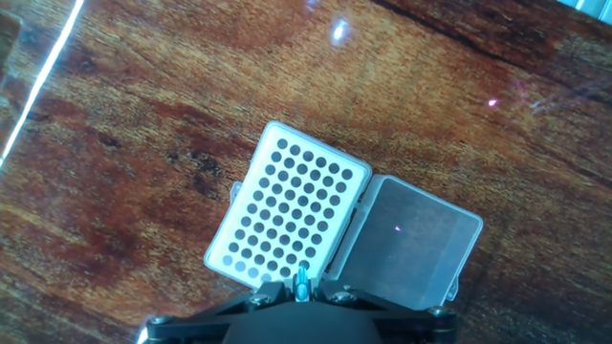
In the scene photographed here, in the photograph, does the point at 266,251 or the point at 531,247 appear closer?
the point at 266,251

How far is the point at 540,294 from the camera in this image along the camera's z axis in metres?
0.368

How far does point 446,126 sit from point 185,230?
0.243 meters

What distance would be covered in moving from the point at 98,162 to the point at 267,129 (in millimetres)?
165

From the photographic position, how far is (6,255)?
1.254ft

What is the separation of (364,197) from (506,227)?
136 millimetres

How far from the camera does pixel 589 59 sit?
366 millimetres

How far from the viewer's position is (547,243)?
368 mm

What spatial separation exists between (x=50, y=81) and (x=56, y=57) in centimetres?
2.2

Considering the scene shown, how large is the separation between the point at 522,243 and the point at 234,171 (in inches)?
9.99

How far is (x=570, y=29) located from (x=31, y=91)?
46.8cm

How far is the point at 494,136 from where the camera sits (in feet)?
1.211

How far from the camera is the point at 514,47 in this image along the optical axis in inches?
14.51

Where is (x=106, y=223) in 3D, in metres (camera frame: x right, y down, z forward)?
(-0.177, 0.048, 0.379)

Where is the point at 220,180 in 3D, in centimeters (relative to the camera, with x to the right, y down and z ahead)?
(-7.7, 1.0, 37.6)

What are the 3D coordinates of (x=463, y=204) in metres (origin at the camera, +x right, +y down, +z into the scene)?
(0.132, 0.031, 0.370)

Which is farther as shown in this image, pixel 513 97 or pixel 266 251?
pixel 513 97

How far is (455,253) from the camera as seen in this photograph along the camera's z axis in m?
0.344

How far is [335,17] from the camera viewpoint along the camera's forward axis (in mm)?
373

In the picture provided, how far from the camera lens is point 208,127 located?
0.377m

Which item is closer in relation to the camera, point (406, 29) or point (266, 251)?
point (266, 251)
